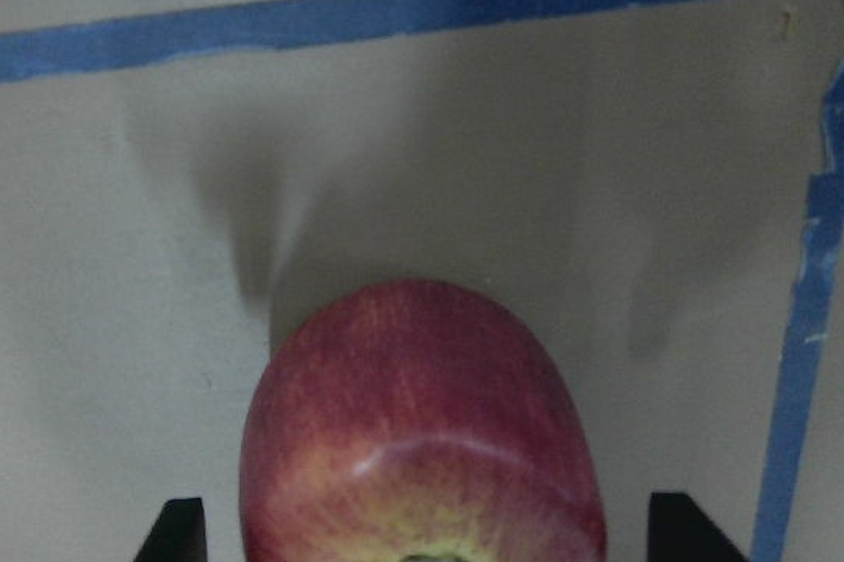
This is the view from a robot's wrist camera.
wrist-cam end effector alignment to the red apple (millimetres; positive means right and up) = [-3, 21]
